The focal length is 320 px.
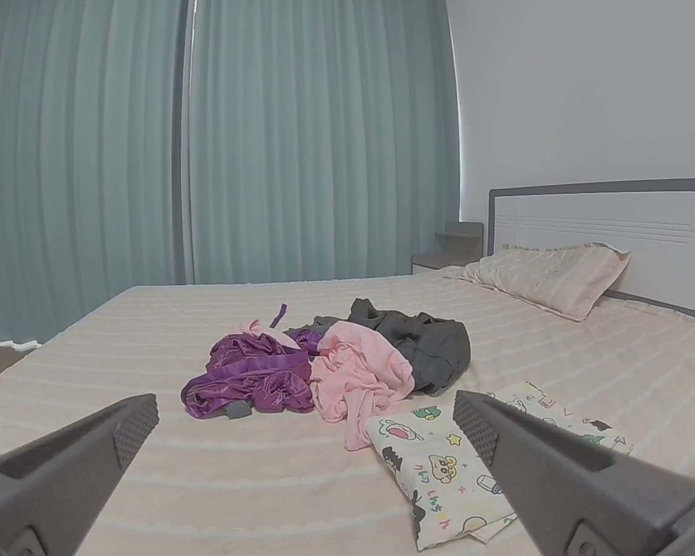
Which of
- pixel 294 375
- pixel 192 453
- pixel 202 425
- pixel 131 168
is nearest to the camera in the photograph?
pixel 192 453

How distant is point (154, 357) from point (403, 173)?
1.730 meters

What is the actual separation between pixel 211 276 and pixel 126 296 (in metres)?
0.530

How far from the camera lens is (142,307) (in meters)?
1.057

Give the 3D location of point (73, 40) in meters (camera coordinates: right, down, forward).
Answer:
(-1.541, -1.346, 1.081)

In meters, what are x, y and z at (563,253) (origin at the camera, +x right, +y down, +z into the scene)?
(0.931, -0.084, 1.234)

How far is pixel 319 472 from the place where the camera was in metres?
0.397

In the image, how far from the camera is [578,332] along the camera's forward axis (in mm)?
822

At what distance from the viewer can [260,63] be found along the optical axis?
1.502m

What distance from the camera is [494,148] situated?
5.603 feet

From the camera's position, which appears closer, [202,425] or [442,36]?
[202,425]

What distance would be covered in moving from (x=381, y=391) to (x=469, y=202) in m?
1.766

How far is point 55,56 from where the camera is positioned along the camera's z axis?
1.066 metres

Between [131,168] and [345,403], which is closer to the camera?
[345,403]

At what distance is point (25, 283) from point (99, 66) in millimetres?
1345

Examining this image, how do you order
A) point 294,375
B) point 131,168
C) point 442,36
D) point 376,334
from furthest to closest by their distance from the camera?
point 442,36 → point 131,168 → point 376,334 → point 294,375

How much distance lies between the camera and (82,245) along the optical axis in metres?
1.374

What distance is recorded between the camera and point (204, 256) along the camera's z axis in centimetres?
162.7

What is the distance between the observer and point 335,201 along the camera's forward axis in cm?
181.9

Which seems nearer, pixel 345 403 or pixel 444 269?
pixel 345 403

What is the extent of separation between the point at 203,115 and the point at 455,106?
1.636 metres

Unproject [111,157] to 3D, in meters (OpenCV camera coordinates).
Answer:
(-1.261, -0.633, 1.336)

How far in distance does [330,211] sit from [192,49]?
124.0 centimetres
